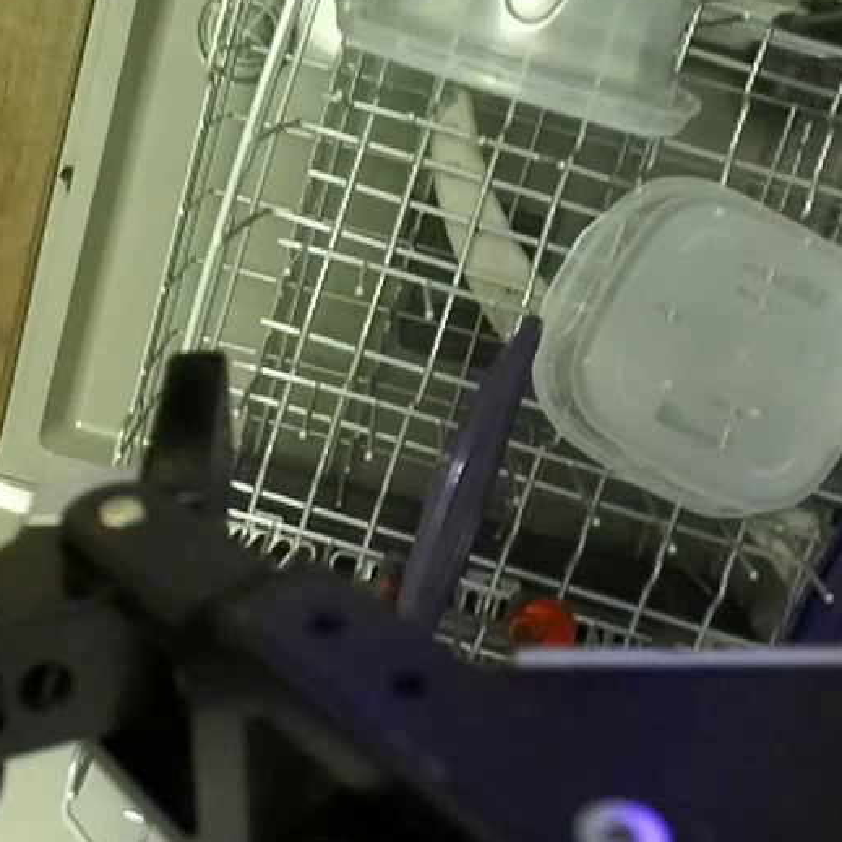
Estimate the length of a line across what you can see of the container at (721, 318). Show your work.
Real span ≈ 14.7 cm
Edge pixels: (639, 484), (775, 213)
Span in the image = √((775 − 639)² + (484 − 213)²) = 303 px
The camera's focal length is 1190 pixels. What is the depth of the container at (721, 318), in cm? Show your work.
Depth = focal length × real span / span in the image = 1190 × 14.7 / 303 = 57.7 cm
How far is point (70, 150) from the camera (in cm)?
105.7
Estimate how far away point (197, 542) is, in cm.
11.2
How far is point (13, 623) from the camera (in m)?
0.109
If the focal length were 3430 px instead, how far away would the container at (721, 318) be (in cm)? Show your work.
Depth = focal length × real span / span in the image = 3430 × 14.7 / 303 = 166.4 cm
